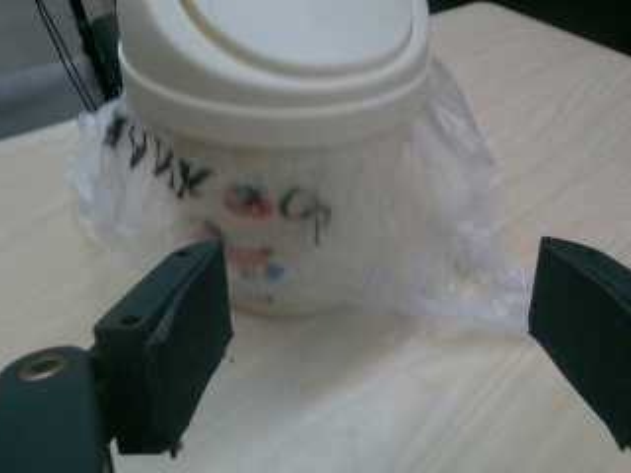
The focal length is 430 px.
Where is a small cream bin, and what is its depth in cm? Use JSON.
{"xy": [277, 148], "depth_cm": 15.6}
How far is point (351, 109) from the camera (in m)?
0.15
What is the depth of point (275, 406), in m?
0.21
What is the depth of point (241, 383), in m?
0.22
